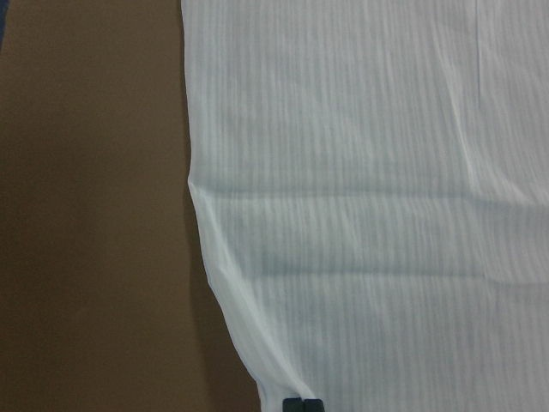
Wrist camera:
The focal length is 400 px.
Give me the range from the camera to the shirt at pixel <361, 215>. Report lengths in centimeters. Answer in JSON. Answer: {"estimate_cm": 21.0}
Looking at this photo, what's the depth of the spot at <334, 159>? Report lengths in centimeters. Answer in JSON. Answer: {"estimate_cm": 21.6}
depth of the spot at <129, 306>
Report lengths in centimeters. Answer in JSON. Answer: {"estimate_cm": 19.6}
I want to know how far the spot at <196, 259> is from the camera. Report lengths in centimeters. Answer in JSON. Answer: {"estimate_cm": 20.2}
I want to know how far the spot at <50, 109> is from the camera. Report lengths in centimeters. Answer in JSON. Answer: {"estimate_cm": 21.6}
